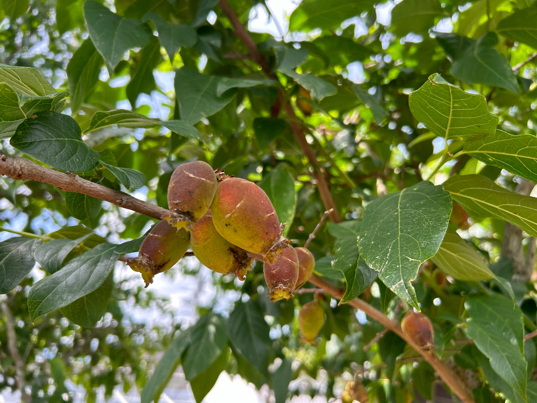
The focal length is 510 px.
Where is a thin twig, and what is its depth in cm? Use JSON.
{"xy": [316, 228], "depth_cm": 29.1}
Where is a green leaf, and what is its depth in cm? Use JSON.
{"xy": [403, 233], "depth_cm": 27.5}
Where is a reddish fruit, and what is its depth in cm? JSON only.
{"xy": [247, 217], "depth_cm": 23.6}
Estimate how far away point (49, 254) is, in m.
0.307
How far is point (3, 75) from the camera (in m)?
0.263
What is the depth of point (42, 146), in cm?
25.2
